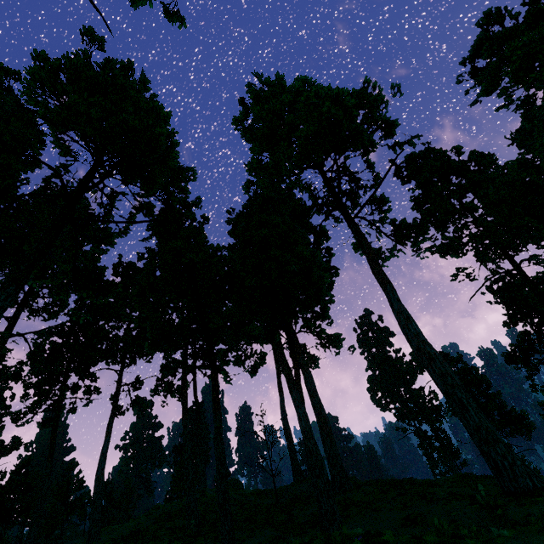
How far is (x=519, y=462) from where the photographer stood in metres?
11.4

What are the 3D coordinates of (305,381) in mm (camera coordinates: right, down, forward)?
(3067, 9976, 24844)

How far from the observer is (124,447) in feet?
236

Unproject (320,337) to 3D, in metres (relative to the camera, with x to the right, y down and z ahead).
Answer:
(3.71, 5.09, 21.03)

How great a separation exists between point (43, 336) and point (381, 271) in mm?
53336

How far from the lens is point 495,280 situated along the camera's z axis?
116ft

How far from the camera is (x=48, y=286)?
4494cm

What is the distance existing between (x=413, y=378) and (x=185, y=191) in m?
61.8

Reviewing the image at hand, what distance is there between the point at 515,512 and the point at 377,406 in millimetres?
54807

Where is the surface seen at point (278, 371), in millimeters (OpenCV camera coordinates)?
(743, 11635, 31688)

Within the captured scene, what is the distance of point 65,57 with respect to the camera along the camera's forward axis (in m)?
12.5

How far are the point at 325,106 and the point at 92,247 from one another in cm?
1725

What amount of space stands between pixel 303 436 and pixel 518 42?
32086mm

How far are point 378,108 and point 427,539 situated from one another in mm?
25989

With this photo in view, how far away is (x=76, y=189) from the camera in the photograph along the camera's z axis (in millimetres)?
14047

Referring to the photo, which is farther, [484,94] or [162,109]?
[484,94]

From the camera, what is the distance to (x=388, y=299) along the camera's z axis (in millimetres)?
17922

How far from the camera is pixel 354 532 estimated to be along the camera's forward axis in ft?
16.4

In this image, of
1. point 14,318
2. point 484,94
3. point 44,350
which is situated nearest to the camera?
point 484,94

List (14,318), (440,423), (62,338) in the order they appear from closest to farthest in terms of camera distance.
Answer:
(62,338), (14,318), (440,423)

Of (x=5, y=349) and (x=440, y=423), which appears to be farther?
(x=440, y=423)

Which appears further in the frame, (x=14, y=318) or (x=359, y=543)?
(x=14, y=318)

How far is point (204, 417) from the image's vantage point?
2665 inches
